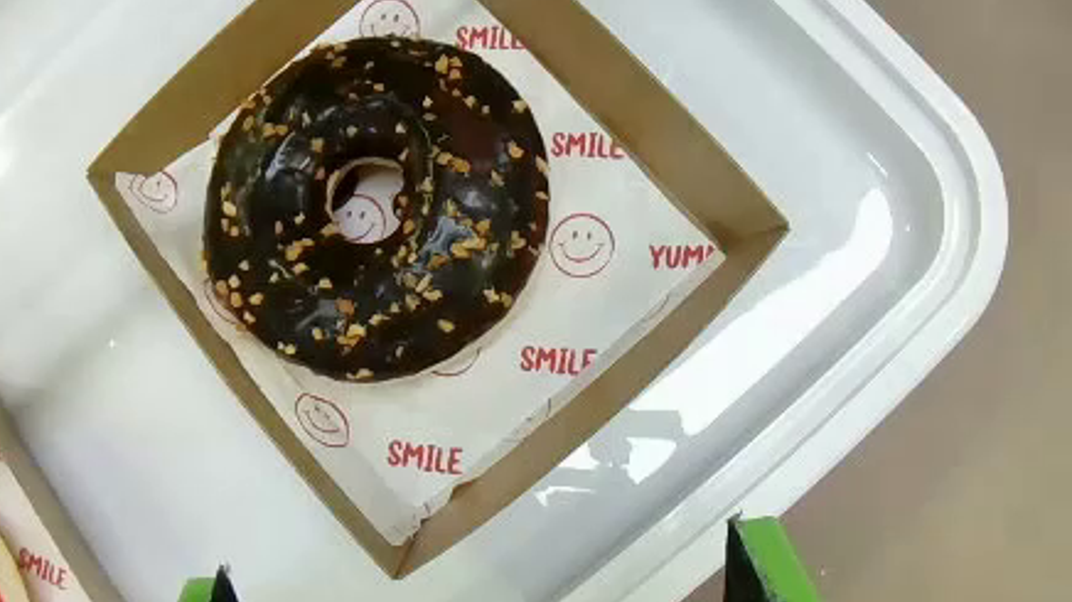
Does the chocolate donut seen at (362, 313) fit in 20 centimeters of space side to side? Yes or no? Yes.
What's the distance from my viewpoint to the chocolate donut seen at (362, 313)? Roughly 21.1 centimeters.
